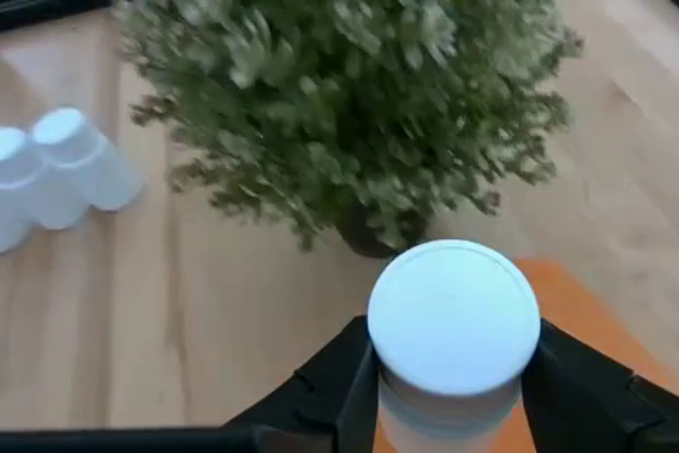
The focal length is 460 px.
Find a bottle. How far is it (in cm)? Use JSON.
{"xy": [85, 160], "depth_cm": 32.0}
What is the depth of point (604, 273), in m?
0.29
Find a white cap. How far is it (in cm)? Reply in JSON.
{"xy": [64, 133], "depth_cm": 30.4}
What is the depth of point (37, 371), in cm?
28.8
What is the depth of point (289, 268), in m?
0.32
